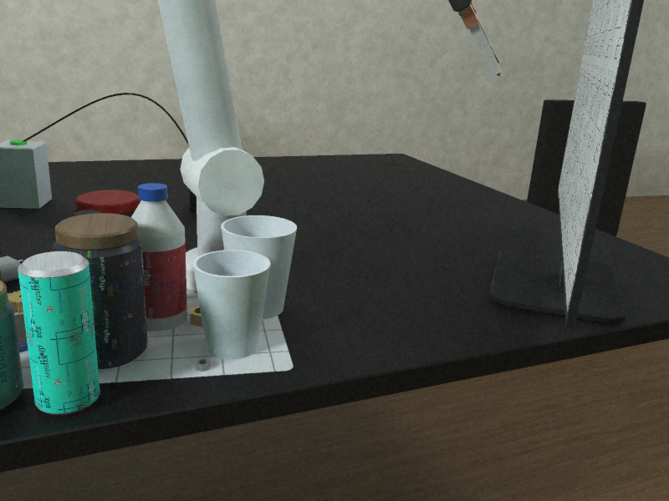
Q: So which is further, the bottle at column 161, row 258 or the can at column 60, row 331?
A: The bottle
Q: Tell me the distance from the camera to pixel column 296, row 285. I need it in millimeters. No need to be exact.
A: 815mm
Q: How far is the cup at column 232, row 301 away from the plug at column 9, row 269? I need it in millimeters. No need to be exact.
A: 358mm
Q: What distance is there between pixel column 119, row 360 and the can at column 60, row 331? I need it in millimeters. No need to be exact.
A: 109mm
